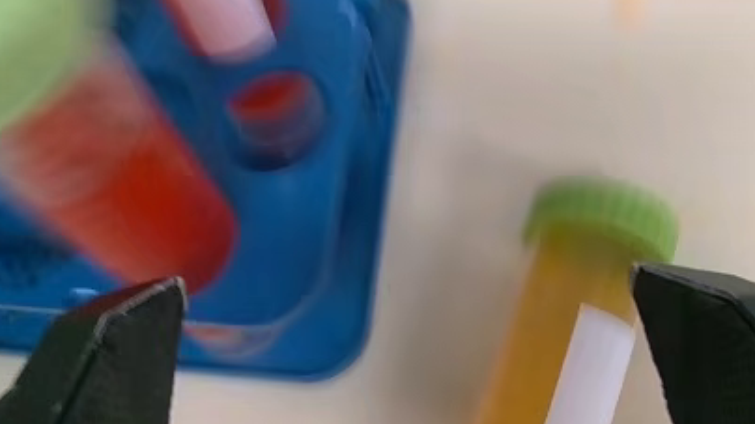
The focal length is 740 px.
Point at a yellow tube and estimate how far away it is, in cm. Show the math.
Location: (591, 228)
Opposite edges: (490, 381), (608, 421)
Size in the image = √((608 − 490)² + (421 − 381)²) = 125 px
Physical size ≈ 2.6 cm
Depth = focal length × physical size ÷ size in the image = 740 × 2.6 ÷ 125 = 15.4 cm
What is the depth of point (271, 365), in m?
0.190
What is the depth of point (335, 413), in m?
0.186
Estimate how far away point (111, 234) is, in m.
0.134
